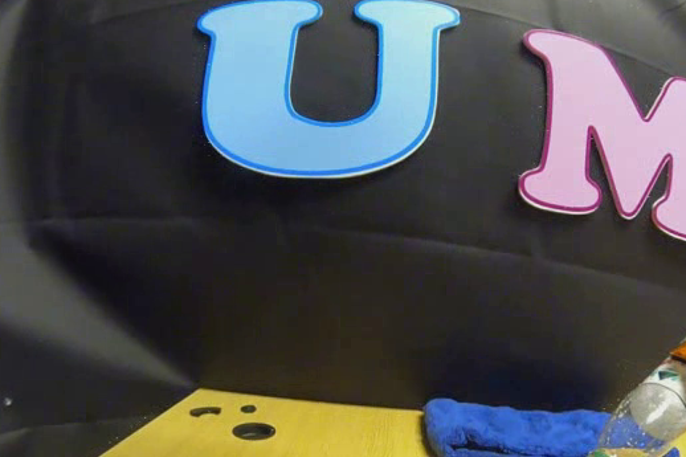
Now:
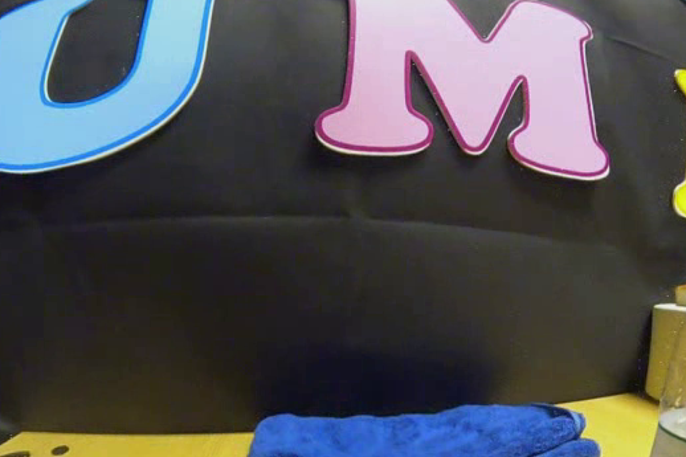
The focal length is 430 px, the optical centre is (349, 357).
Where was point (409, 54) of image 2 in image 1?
[590, 128]
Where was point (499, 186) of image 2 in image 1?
[640, 244]
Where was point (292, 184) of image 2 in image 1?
[494, 224]
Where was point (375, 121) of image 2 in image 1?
[562, 184]
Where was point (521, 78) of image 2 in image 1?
[668, 156]
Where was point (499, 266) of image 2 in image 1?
[630, 306]
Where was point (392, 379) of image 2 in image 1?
[537, 382]
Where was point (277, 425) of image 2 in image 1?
[445, 406]
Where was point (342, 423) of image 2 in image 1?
[495, 410]
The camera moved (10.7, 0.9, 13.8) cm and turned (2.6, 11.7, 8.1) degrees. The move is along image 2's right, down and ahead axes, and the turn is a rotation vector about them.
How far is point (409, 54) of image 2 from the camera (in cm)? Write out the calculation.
Match in image 1: (590, 128)
Lens distortion: too large to triangulate
Estimated depth ≈ 33.8 cm
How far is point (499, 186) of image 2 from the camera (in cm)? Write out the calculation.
Match in image 1: (640, 244)
Lens distortion: too large to triangulate
Estimated depth ≈ 41.6 cm
